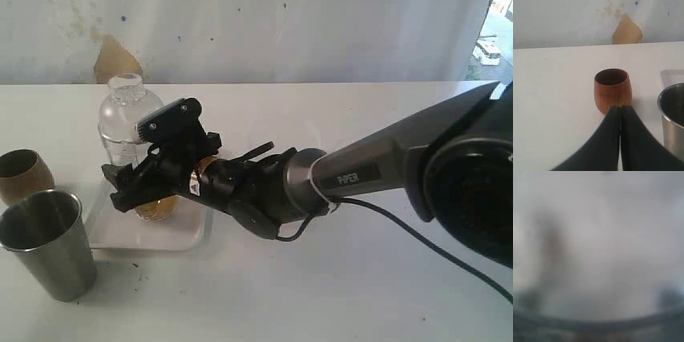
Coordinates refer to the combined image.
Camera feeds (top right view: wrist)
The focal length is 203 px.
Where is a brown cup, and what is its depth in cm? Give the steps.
Position in the image: (612, 93)
Opposite edges: (594, 94), (630, 86)
Size in the image = sqrt((630 - 594)^2 + (94 - 86)^2) = 37 px
Physical size ≈ 7.0 cm
Depth = focal length * physical size / size in the image = 203 * 7.0 / 37 = 38.4 cm
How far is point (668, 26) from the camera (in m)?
0.714
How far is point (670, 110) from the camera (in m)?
0.300
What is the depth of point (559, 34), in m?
0.726
